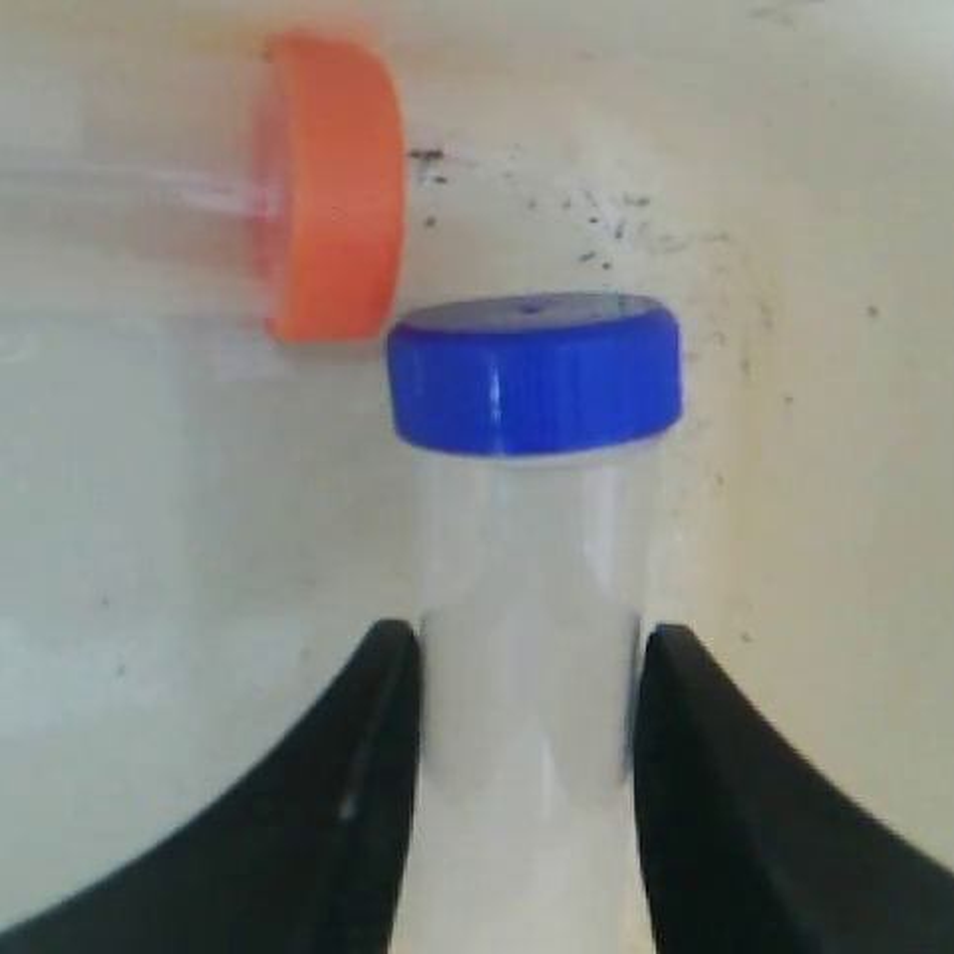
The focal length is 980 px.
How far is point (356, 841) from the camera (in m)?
0.07
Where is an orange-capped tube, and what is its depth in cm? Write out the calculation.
Position in the image: (86, 179)
Edges: (154, 52), (154, 315)
Size in the image = 315 - 52 = 263 px
True size ≈ 3.1 cm
Distance = focal length × true size / size in the image = 980 × 3.1 / 263 = 11.6 cm
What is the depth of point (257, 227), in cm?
12.7
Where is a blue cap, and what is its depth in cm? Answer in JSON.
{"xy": [531, 376], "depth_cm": 8.4}
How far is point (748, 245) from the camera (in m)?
0.15
